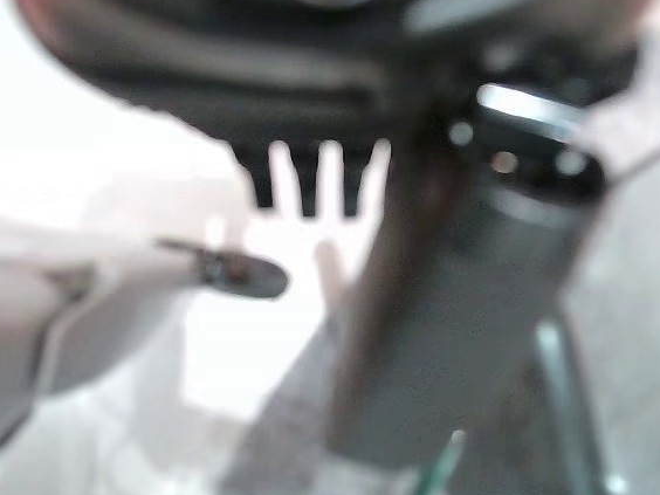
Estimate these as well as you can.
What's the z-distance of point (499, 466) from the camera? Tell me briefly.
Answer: Maybe 5.7 inches.
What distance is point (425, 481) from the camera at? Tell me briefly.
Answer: About 5.6 inches from the camera.
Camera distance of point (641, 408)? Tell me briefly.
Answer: 6.4 inches, roughly.
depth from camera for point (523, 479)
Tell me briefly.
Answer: Estimated at 5.6 inches.
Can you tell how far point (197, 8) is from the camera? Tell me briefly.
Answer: Maybe 1.6 inches.
